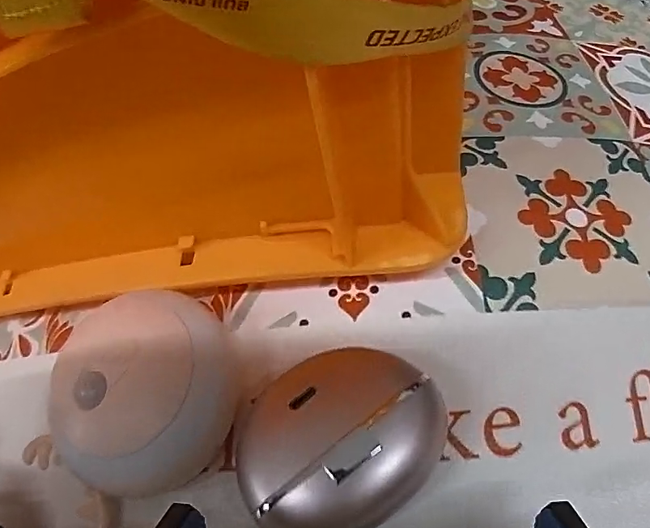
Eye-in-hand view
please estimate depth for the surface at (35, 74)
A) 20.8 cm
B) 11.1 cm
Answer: B
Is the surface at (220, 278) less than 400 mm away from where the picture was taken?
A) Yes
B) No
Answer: A
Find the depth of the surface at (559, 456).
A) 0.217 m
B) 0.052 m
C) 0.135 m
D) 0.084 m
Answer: C
